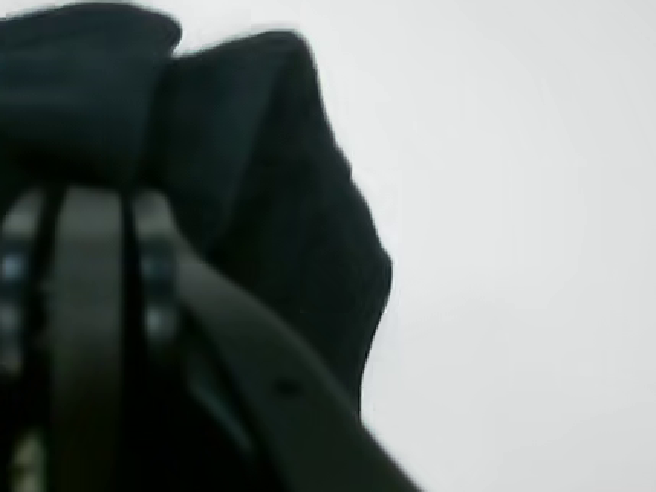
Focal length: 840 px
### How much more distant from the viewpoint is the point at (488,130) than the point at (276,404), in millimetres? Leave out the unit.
181

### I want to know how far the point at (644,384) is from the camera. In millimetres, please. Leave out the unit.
266

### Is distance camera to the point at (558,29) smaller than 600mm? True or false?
true

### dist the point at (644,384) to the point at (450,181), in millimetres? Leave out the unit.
79

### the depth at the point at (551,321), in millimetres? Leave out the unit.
261

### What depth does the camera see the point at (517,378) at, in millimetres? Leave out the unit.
258

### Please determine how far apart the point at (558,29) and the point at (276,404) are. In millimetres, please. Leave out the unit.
218

